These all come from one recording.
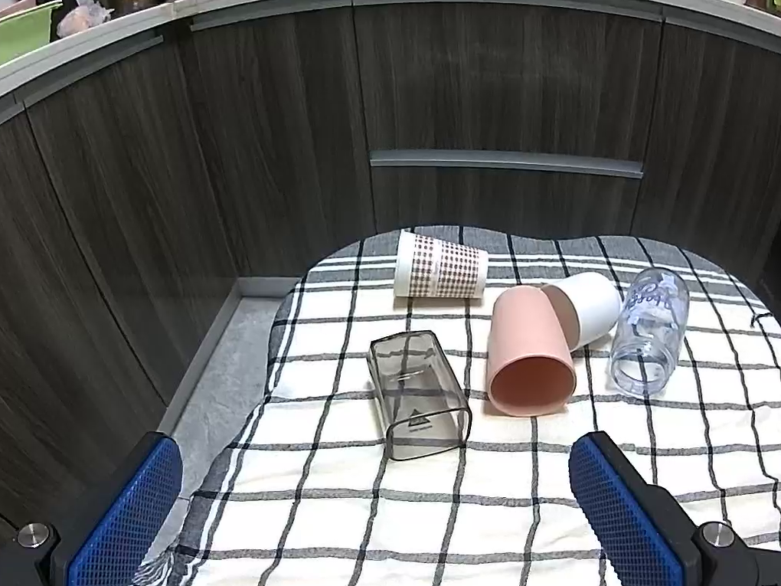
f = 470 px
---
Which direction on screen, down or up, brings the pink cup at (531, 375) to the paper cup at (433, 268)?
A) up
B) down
A

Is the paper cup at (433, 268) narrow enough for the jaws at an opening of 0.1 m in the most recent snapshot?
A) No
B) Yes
B

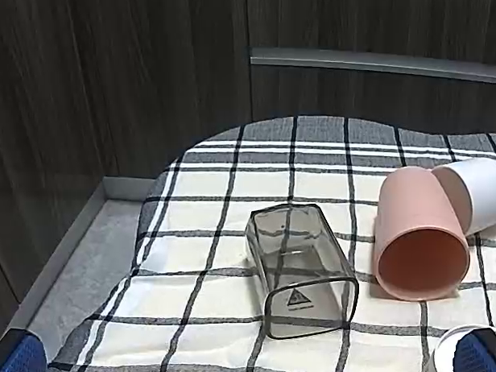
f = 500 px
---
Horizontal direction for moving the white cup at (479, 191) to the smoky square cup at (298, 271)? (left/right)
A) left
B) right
A

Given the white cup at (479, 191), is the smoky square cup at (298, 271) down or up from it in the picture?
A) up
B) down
B

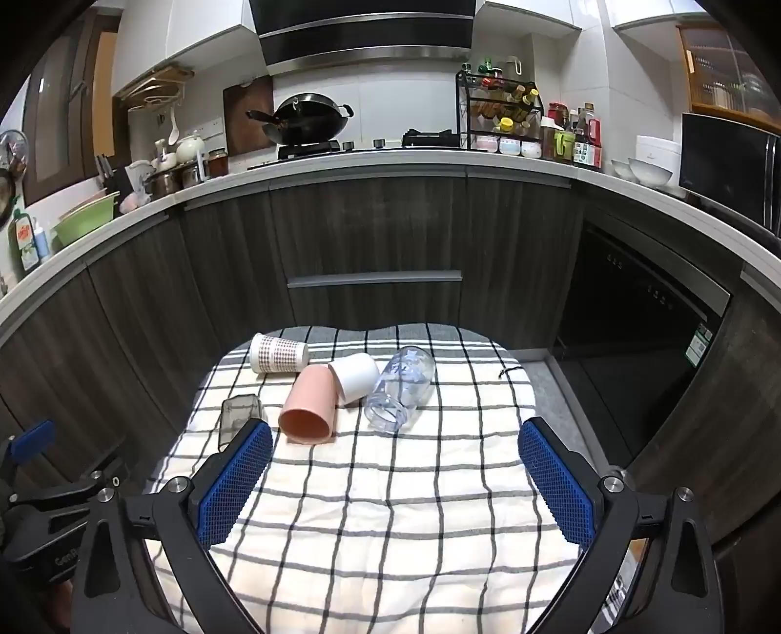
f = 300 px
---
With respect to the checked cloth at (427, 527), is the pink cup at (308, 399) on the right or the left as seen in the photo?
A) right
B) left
B

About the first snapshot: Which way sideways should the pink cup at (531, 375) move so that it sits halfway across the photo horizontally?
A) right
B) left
B

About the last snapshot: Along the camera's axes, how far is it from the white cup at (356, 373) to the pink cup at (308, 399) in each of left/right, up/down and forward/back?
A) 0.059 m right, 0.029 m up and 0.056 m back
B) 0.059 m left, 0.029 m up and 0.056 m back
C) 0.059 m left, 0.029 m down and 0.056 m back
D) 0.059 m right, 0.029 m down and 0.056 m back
C

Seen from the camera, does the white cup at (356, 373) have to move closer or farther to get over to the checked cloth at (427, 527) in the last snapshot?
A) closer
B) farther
A

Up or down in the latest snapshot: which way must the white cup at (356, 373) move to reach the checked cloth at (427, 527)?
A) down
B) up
A

